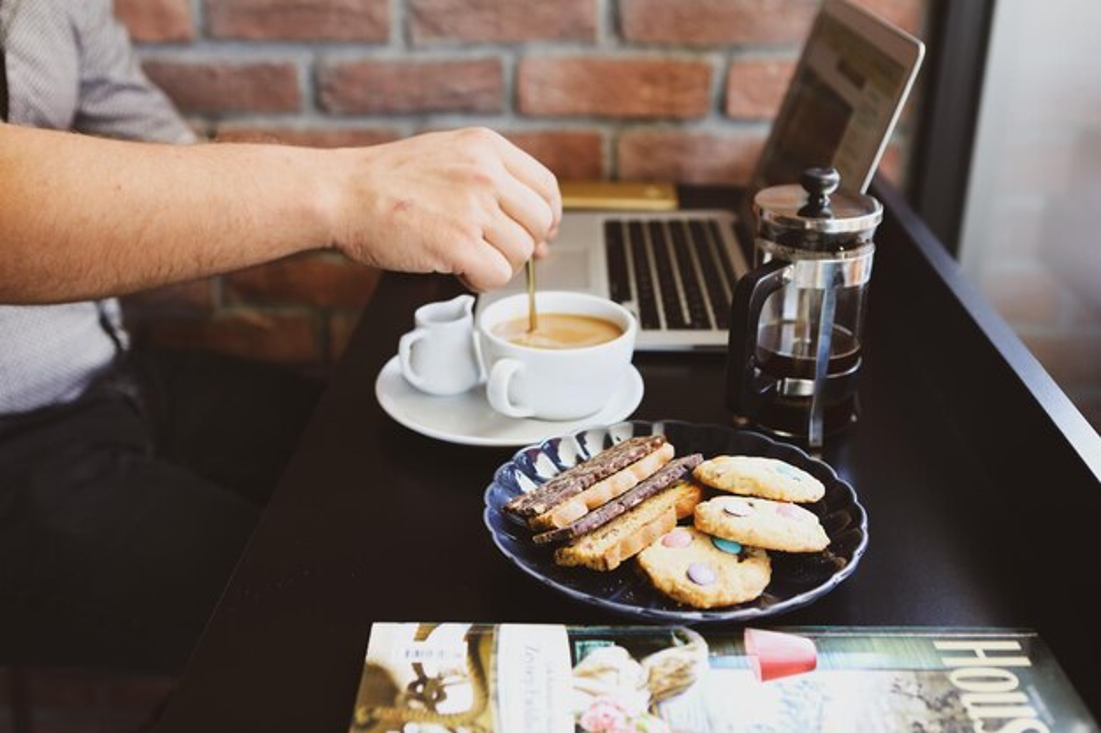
### Depth estimate for the red brick @ (x=614, y=87), please. Answer in cm. No need to be exact. Tell me briefly.
Looks like 171 cm.

### Could you estimate how far the white saucer @ (x=481, y=417) is from the camera? Answer in cm. No need to be exact. Tell me briefly.
Close to 120 cm.

### Which of the cookie @ (x=623, y=501) or the french press @ (x=801, y=310) is the shorter distance from the camera? Answer in a sentence.
The cookie is nearer the lens.

### Tell me which of the spot at (x=296, y=324) and the spot at (x=160, y=220) is more distant from the lens. Answer in a sentence.
It would be the spot at (x=296, y=324).

### Camera distance of the coffee cup @ (x=554, y=354)? Answer in cm. No need to be exact. Answer in a sentence.
The camera is 116 cm from the coffee cup @ (x=554, y=354).

### Please report how much more distance separates the camera from the spot at (x=553, y=55) than from the blue plate @ (x=628, y=579). Answer in cm. No need to be exact. Tell me briefly.
Close to 69 cm.

### Give the 3D distance separating the spot at (x=296, y=324) and the blue plate @ (x=628, y=579). Answer in cm. No need to be exact. Tell me briefly.
87 cm or so.

### Distance of the spot at (x=1080, y=239) from the lens? Answer in cm. No need to be exact. Tell me briefly.
Somewhere near 170 cm.

